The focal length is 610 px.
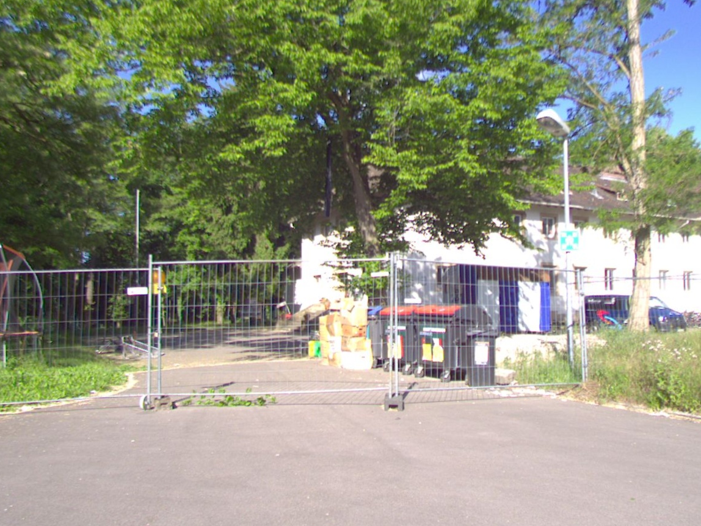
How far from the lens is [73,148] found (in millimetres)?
23587

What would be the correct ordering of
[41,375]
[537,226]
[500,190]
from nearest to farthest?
1. [41,375]
2. [500,190]
3. [537,226]

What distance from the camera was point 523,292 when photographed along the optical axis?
22.3 m

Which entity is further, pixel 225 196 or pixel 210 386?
pixel 225 196

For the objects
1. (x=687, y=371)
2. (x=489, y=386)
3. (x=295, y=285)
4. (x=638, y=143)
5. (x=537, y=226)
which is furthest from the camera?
(x=295, y=285)

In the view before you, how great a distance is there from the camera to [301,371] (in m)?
13.4

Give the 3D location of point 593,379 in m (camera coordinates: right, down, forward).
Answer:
(3.90, 1.81, 9.54)

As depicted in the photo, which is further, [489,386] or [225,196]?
[225,196]

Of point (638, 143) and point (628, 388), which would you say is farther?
point (638, 143)

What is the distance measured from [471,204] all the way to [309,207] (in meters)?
5.13

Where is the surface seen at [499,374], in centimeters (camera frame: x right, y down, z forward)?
(273, 198, 1098)

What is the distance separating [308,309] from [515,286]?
19.3 metres

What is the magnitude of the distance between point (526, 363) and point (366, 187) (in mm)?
7065

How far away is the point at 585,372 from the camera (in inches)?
410

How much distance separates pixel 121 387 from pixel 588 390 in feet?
27.7

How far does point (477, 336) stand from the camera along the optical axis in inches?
418

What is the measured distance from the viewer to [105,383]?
458 inches

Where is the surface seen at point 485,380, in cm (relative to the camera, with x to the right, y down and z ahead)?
(238, 200, 1053)

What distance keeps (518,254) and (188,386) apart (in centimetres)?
2828

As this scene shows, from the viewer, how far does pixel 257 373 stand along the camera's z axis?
13058 mm

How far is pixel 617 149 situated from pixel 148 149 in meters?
14.3

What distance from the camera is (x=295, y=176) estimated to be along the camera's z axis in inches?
705

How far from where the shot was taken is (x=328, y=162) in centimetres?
1750
